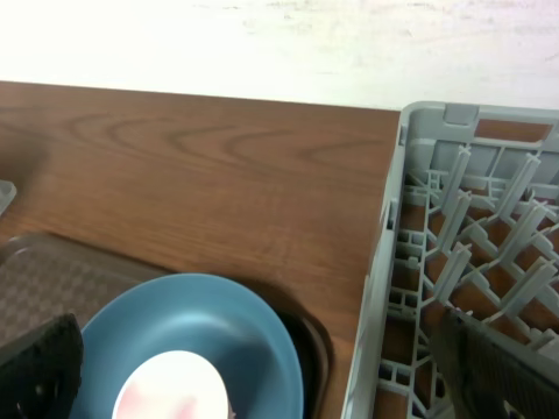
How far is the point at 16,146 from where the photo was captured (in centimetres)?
57.6

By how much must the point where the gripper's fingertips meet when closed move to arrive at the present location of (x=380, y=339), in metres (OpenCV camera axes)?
(0.073, 0.051, 0.159)

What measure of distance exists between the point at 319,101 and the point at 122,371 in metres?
0.423

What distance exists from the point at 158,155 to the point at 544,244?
1.491 feet

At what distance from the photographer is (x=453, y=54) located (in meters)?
0.449

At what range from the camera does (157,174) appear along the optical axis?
501 millimetres

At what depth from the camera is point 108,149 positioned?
54.4 centimetres

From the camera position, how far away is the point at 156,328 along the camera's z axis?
0.343 metres

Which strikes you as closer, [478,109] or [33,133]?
[478,109]

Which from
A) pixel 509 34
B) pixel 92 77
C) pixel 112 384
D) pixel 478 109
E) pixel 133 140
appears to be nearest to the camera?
pixel 112 384

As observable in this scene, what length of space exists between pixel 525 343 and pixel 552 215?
0.133 m

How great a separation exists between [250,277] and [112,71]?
455 mm

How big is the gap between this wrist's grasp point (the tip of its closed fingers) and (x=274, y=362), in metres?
0.243

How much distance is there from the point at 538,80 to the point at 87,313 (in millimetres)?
559

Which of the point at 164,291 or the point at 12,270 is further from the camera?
the point at 12,270

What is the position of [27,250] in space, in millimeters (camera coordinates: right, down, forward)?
(-306, 50, 435)

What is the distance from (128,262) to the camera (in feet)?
1.342

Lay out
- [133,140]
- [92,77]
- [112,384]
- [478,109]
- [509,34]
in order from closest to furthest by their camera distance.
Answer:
[112,384], [478,109], [509,34], [133,140], [92,77]

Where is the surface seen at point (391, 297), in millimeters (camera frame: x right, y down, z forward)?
(99, 79, 345)

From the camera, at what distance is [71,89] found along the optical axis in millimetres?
663

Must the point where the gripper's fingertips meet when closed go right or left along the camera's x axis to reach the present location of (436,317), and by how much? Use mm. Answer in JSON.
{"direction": "right", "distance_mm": 142}

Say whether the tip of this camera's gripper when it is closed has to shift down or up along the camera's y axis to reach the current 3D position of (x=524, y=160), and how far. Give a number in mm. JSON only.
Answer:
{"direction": "up", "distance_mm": 80}

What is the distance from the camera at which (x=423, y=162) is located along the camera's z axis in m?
0.423

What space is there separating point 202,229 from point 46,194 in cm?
24.4

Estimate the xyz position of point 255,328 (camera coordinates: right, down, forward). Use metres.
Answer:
(-0.022, 0.105, 0.332)

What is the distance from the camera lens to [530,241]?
36.4 cm

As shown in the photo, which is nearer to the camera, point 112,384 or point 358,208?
point 112,384
